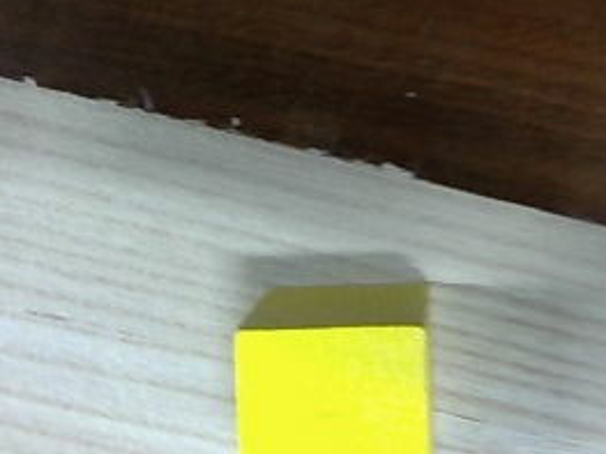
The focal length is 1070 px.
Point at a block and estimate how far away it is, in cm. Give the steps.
Position in the image: (332, 397)
Opposite edges: (238, 402), (429, 398)
Size in pixels = sqrt((429 - 238)^2 + (402 - 398)^2) = 191 px
Actual size ≈ 4.9 cm
Distance from the camera = focal length * actual size / size in pixels = 1070 * 4.9 / 191 = 27.5 cm
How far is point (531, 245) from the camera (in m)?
0.316
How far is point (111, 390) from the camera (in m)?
0.325
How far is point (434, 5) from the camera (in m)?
0.229
